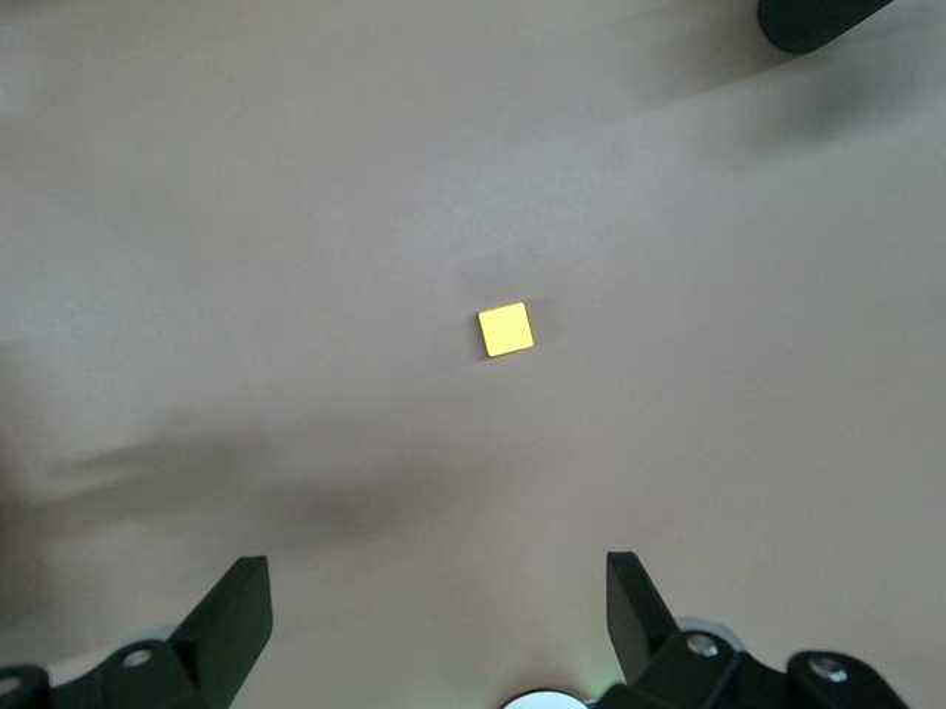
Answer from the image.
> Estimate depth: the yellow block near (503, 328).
62.9 cm
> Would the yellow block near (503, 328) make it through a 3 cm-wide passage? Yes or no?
no
